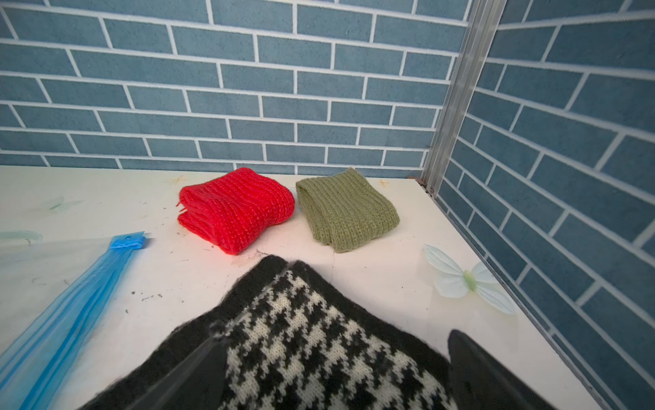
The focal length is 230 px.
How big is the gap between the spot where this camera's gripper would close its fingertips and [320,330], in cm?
8.1

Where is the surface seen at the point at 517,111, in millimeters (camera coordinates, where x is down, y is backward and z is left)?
(-134, -330, -270)

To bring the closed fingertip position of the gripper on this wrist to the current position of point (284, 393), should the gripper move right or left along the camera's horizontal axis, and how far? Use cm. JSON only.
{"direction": "left", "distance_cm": 2.8}

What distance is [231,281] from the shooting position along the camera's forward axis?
0.806 ft

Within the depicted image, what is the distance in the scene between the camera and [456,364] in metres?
0.09

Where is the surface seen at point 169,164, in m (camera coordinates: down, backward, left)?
(-0.084, -0.441, 0.306)

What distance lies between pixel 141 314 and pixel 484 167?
0.49 metres

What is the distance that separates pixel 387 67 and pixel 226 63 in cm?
26.8

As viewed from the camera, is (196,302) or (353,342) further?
(196,302)

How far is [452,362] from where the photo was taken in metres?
0.09

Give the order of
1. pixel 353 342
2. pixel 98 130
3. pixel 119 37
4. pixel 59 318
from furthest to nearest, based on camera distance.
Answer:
1. pixel 98 130
2. pixel 119 37
3. pixel 59 318
4. pixel 353 342

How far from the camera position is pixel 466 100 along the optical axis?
1.377 feet

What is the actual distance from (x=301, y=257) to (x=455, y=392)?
0.701ft

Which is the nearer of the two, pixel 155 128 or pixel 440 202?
pixel 155 128

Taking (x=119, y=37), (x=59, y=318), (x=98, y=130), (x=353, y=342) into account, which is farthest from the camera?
(x=98, y=130)

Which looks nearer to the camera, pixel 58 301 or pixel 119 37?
pixel 58 301

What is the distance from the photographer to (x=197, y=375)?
0.08 metres

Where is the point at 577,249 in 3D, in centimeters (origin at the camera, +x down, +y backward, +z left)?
(3.9, -25.6, -27.8)

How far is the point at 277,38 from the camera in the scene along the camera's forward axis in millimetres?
360

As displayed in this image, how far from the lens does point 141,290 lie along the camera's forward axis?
22.8 centimetres

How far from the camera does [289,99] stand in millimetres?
407

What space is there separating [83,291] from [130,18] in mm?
348

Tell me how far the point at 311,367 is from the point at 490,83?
0.46m

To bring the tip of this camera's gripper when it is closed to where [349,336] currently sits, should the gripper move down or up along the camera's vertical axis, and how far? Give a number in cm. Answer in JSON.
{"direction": "down", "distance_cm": 3.3}

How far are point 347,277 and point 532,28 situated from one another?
396 mm

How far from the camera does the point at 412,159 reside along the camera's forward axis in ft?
1.64

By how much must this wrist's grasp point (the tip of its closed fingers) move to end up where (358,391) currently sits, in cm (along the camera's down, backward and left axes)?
(5.0, -4.3, -1.7)
